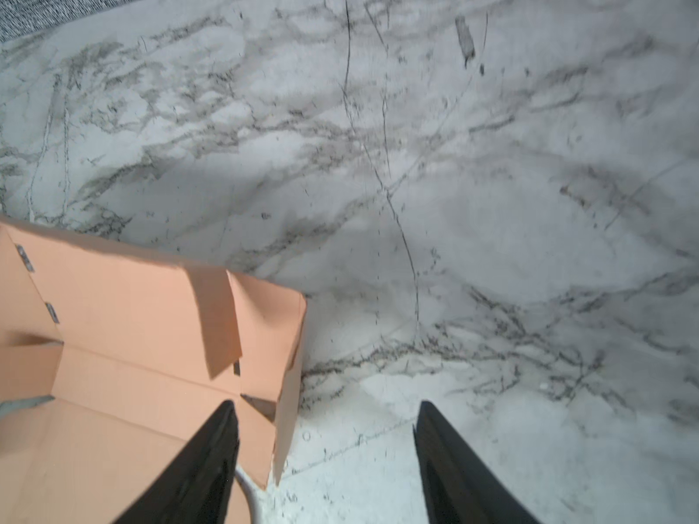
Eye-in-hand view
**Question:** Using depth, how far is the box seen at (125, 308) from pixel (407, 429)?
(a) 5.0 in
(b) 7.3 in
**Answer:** b

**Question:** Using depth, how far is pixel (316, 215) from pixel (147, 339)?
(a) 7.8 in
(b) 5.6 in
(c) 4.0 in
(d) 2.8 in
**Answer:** b

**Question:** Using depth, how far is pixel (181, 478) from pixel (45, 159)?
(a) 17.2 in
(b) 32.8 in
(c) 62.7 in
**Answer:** a

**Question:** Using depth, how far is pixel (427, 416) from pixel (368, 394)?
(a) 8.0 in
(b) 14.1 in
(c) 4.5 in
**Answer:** c

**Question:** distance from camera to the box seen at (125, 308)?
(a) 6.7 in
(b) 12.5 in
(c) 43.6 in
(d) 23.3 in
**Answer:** a

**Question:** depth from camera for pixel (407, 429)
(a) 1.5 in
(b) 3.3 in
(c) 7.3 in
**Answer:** c

